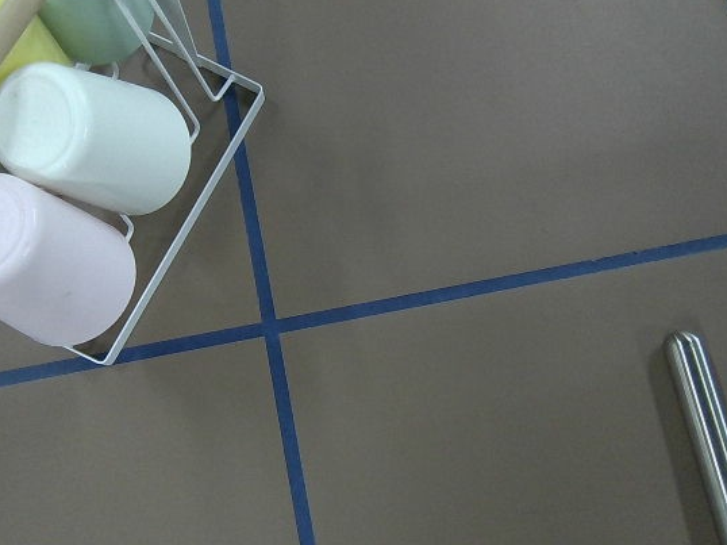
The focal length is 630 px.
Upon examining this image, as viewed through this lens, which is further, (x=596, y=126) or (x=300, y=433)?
(x=596, y=126)

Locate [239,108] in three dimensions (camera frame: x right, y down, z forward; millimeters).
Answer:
(-92, -122, 469)

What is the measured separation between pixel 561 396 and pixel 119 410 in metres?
0.300

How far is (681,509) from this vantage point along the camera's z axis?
1.374 ft

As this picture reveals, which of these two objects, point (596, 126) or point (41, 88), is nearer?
point (41, 88)

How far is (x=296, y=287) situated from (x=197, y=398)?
0.332 feet

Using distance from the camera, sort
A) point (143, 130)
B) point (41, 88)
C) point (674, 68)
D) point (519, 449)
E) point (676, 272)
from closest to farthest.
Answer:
point (41, 88)
point (143, 130)
point (519, 449)
point (676, 272)
point (674, 68)

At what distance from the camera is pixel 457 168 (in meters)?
0.468

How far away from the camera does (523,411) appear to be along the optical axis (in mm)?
429

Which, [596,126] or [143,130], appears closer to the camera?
[143,130]

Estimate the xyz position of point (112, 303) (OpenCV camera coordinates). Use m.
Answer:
(-0.135, 0.017, 0.335)

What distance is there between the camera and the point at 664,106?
19.14 inches

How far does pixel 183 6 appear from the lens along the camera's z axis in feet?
1.601

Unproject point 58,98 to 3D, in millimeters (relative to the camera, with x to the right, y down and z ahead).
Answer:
(-142, -82, 292)

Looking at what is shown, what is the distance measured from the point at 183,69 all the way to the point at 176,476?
11.62 inches

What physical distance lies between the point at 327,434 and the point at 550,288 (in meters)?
0.187

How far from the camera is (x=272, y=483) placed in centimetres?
41.0

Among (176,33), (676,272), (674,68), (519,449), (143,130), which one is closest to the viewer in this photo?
(143,130)

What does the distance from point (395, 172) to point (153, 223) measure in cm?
17.9

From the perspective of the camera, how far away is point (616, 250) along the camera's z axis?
1.504 feet

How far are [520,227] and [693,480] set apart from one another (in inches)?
8.10

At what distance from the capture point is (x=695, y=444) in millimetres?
419

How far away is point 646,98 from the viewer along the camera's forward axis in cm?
48.7
